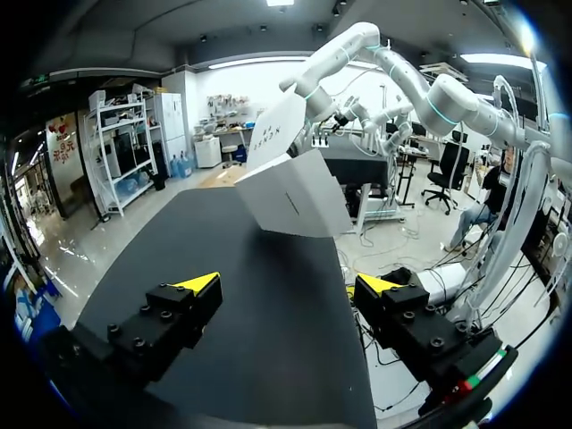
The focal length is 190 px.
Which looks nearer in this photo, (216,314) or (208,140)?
(216,314)

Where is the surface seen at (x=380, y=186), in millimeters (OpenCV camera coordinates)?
(757, -189, 1410)

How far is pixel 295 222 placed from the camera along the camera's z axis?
331 millimetres

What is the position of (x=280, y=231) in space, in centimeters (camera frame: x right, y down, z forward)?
(-1.6, 4.6, 40.3)

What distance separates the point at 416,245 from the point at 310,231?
1791 millimetres

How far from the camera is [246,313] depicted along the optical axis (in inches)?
12.65

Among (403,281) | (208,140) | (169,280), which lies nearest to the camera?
(169,280)

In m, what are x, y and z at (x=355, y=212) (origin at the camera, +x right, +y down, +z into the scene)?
(0.710, 0.030, 1.904)

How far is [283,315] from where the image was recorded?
317 mm

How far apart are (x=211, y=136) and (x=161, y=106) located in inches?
55.58

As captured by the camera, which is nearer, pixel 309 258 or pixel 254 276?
pixel 254 276

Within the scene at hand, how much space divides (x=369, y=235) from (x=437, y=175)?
65.80 inches

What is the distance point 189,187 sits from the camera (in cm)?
297.1

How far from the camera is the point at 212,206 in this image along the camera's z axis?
0.709 m

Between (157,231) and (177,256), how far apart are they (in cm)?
19.4

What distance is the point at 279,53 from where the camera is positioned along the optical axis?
3399mm

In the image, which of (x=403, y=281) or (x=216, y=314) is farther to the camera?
(x=403, y=281)

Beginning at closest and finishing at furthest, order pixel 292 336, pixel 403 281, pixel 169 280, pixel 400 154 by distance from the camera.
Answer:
pixel 292 336 → pixel 169 280 → pixel 403 281 → pixel 400 154

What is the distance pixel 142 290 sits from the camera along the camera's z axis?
13.23 inches

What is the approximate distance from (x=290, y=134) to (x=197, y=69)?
564.6 cm

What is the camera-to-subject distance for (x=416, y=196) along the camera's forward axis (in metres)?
2.487

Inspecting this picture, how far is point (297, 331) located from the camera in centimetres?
28.8

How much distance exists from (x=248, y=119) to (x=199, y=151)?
163.9cm
